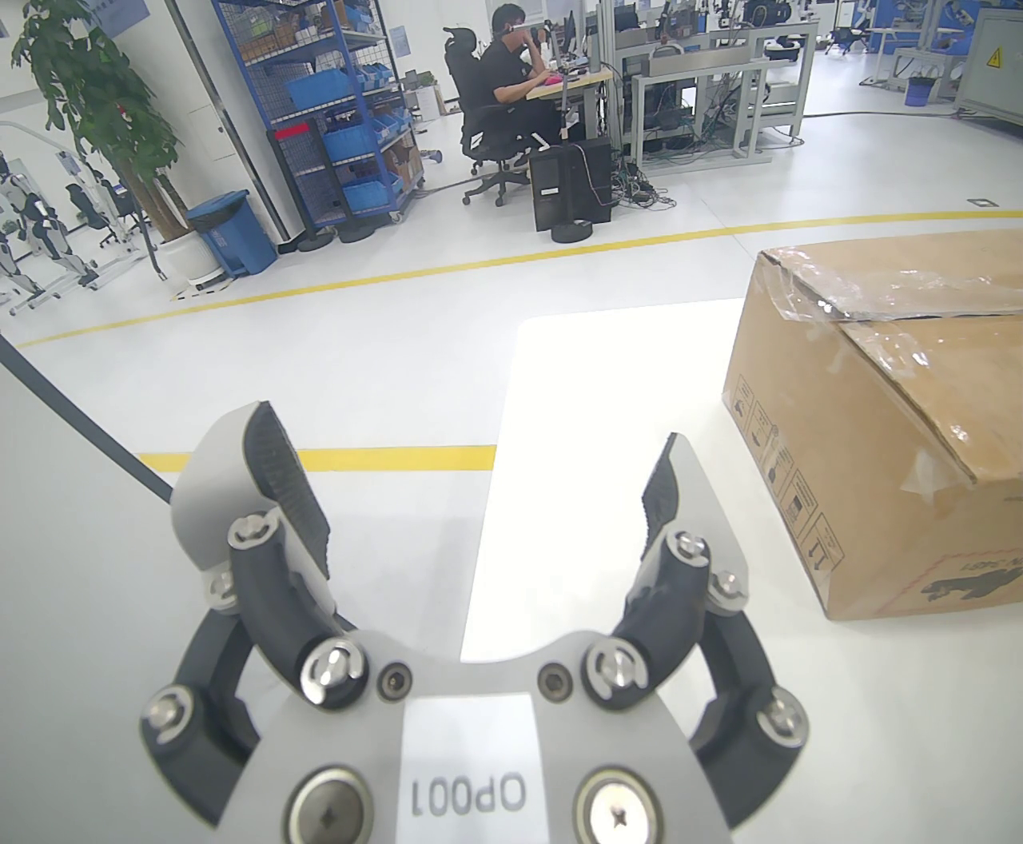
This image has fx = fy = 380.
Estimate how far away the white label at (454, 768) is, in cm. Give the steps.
Real size ≈ 1.9 cm
Edges: (401, 768), (541, 768)
Apparent size = 541 - 401 = 140 px
Depth = focal length · real size / apparent size = 380 · 1.9 / 140 = 5.2 cm
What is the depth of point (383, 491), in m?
1.201
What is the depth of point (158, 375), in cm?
207.6
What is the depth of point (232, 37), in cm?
234.1
